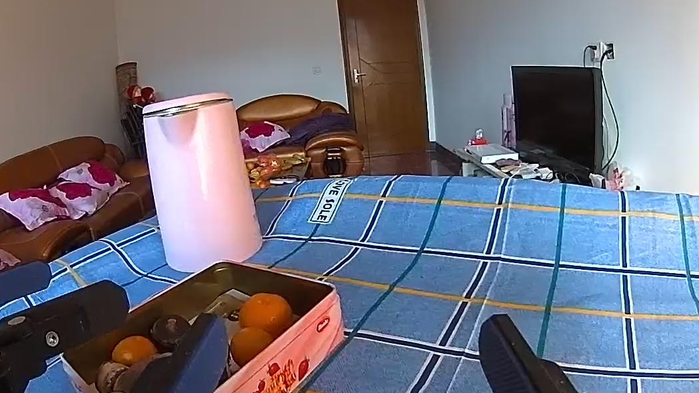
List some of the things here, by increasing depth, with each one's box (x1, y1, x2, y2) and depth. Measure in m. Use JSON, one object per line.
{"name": "orange fruit", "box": [111, 335, 158, 366], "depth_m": 0.285}
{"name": "orange fruit", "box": [230, 327, 273, 367], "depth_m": 0.298}
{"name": "orange fruit", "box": [239, 292, 294, 338], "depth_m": 0.327}
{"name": "pink kettle", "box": [143, 93, 262, 272], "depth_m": 0.475}
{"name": "black television", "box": [512, 66, 604, 173], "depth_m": 1.683}
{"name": "pink floral pillow", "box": [49, 181, 111, 220], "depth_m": 2.255}
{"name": "pink floral pillow", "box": [59, 161, 126, 198], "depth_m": 2.632}
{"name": "pink floral pillow", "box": [240, 121, 291, 153], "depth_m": 3.600}
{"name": "brown leather sofa", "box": [237, 94, 364, 178], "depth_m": 3.951}

